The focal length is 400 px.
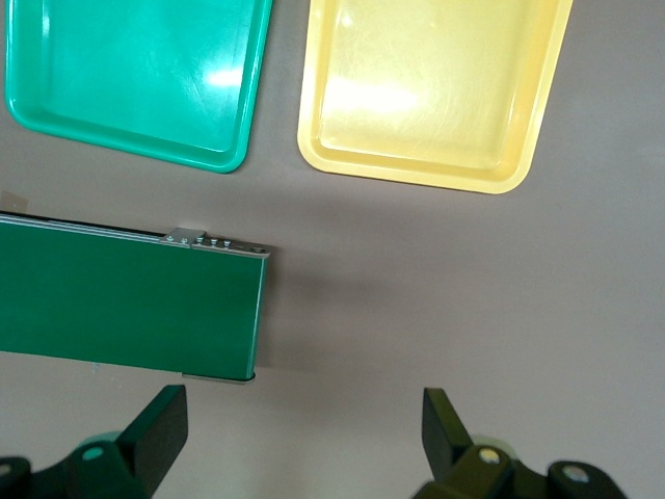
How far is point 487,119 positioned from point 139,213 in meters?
0.423

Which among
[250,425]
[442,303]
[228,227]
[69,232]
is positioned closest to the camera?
[69,232]

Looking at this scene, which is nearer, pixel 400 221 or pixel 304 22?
pixel 304 22

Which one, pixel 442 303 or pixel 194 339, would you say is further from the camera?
pixel 442 303

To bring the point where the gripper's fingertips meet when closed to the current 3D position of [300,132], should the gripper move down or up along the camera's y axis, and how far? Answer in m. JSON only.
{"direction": "up", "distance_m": 0.188}

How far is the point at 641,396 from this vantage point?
1.886 ft

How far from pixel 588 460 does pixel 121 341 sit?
2.219 feet

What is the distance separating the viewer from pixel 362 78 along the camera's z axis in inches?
17.45

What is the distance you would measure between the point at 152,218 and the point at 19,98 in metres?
0.177

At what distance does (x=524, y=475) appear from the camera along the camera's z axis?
103mm

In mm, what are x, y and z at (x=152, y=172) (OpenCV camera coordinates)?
(-212, -92, 465)

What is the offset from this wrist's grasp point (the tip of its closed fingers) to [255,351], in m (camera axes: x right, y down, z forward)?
(-0.082, 0.057, 0.302)

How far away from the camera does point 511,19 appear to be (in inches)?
17.01

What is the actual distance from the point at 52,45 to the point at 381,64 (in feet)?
1.159

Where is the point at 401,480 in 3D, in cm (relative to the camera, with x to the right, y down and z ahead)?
(10.0, 34.4, 59.9)

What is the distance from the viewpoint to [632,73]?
455mm

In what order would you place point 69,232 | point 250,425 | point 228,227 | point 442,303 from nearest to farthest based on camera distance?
point 69,232
point 228,227
point 442,303
point 250,425

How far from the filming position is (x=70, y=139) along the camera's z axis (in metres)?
0.450

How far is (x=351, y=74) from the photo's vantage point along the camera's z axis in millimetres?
441

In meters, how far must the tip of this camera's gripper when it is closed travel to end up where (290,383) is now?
0.404

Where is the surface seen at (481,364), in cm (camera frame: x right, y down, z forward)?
(20.1, 15.5, 55.0)

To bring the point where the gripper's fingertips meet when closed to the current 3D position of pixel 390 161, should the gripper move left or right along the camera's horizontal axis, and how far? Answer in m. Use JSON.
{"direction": "right", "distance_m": 0.074}

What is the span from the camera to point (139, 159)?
460 mm

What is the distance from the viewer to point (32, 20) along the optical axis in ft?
1.343

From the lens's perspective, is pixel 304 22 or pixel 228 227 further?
pixel 228 227

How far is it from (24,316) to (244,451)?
1.090 feet

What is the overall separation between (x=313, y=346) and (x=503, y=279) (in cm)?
26.3
